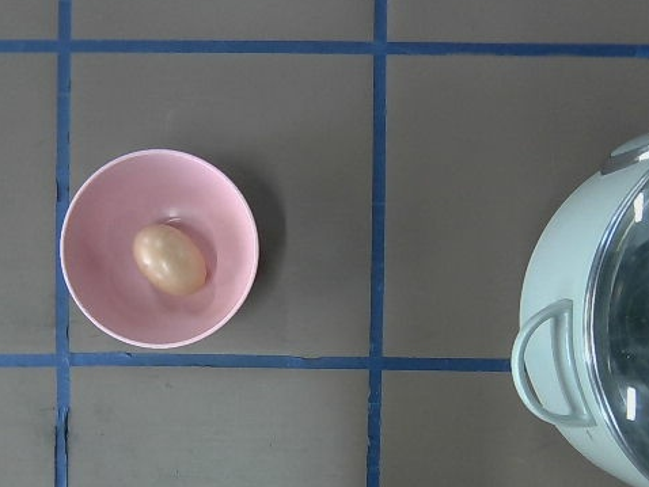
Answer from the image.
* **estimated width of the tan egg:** 5.8 cm
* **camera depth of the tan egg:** 45.8 cm
